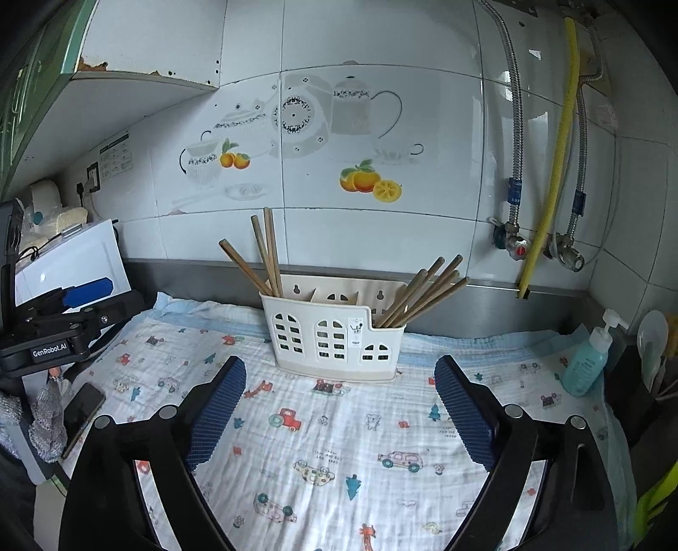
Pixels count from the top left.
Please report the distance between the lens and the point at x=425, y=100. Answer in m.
0.308 m
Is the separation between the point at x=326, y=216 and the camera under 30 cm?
no
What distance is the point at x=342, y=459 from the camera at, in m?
0.266 m
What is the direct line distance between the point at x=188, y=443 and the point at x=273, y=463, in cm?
26.0 cm
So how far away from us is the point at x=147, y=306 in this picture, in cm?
56.2 cm
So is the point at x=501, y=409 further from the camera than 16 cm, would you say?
no
